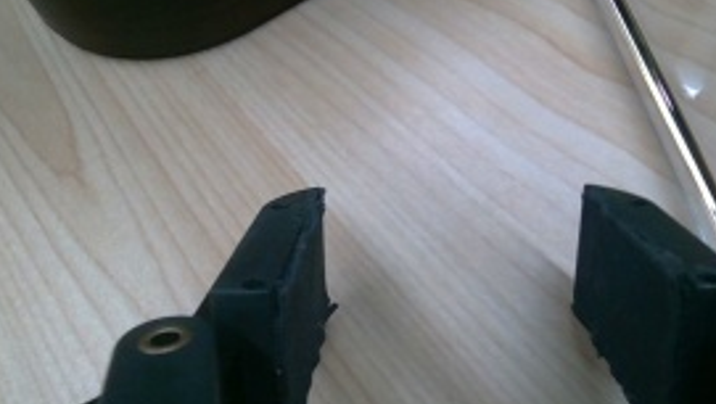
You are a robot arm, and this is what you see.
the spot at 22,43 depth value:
16.2 cm.
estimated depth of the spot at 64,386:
11.1 cm.
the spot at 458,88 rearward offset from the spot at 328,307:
2.4 cm.
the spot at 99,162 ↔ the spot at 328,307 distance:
6.7 cm.
